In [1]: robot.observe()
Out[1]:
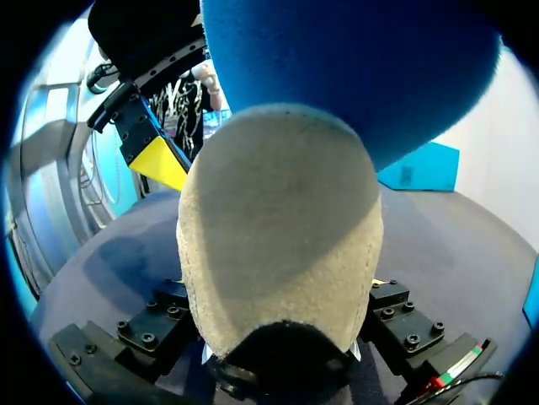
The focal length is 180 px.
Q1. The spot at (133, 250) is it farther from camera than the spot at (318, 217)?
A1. Yes.

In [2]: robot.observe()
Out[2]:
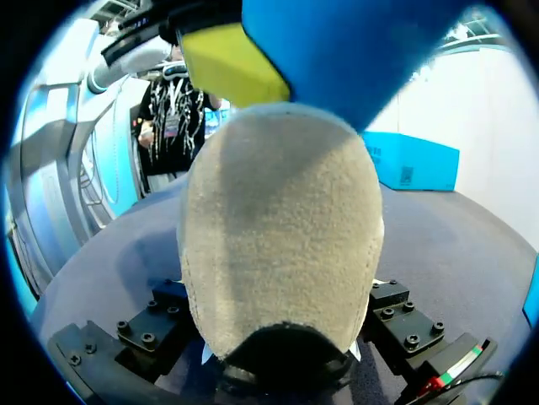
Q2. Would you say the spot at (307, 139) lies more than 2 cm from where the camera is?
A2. Yes.

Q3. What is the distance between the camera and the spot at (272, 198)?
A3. 4.7 cm.

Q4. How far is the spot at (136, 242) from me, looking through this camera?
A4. 19.3 cm.

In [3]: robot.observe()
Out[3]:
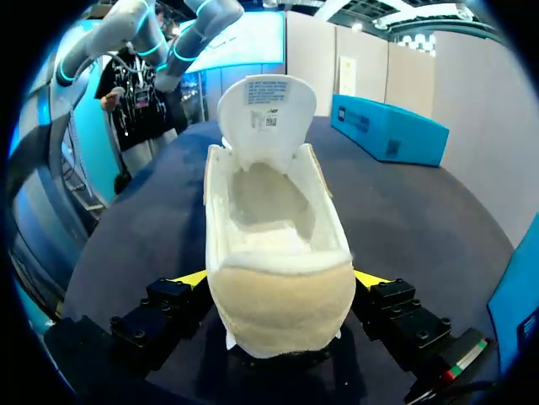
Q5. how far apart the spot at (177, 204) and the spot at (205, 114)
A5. 198.0 cm.

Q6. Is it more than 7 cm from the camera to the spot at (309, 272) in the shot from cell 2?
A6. No.

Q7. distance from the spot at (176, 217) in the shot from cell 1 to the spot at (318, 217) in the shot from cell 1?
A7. 29.2 cm.

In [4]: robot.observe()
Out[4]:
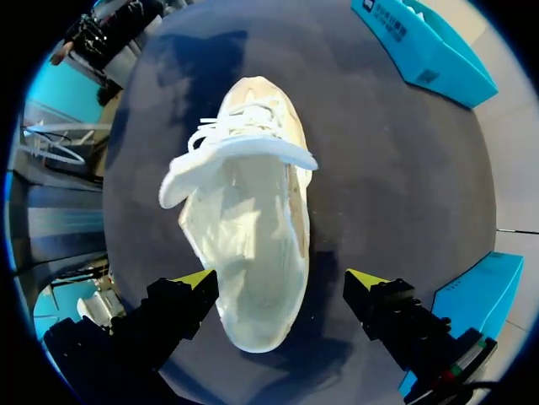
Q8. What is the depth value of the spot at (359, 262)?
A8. 21.6 cm.

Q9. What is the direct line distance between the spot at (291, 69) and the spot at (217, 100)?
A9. 12.9 cm.

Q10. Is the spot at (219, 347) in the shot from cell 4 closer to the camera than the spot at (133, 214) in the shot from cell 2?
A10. Yes.

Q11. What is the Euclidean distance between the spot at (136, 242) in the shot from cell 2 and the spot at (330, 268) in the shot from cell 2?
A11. 27.2 cm.

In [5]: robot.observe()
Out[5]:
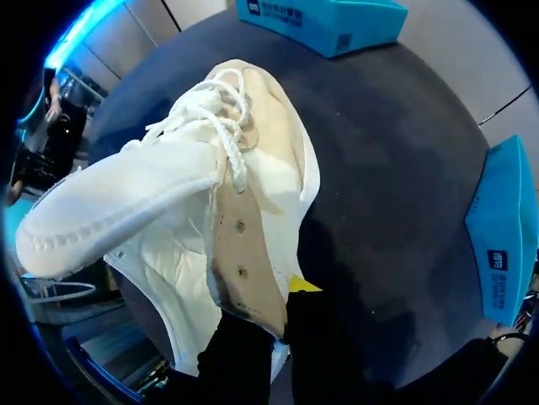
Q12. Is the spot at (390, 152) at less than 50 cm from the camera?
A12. Yes.

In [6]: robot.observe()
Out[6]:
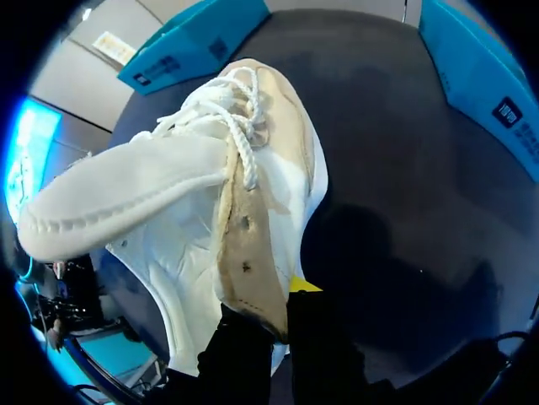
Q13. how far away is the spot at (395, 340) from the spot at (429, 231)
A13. 13.5 cm.

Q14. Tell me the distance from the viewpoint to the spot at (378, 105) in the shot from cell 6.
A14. 17.5 cm.

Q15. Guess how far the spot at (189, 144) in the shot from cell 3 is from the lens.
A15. 49.8 cm.

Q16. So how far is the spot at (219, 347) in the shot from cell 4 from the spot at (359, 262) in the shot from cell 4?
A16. 26.6 cm.

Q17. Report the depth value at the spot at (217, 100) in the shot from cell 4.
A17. 22.7 cm.

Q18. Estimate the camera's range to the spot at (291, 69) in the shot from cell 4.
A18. 22.5 cm.

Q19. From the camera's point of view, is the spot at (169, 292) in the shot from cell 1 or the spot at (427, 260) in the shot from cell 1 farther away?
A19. The spot at (427, 260) in the shot from cell 1.

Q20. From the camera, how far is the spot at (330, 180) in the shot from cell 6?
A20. 18.2 cm.

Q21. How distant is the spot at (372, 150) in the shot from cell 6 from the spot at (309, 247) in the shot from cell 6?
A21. 12.8 cm.

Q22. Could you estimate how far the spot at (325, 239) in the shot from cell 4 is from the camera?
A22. 21.8 cm.

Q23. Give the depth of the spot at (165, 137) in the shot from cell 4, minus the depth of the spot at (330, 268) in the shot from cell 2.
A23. 17.9 cm.

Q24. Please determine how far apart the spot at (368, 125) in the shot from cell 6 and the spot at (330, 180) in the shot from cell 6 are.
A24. 8.6 cm.

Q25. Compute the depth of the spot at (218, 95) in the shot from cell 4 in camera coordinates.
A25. 22.7 cm.

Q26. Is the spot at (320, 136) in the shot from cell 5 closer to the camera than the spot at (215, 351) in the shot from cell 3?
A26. No.

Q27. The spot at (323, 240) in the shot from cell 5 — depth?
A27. 22.0 cm.

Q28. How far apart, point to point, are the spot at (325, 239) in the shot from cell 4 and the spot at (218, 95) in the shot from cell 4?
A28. 26.8 cm.

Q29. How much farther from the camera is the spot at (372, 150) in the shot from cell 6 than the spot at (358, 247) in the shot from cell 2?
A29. 12.1 cm.

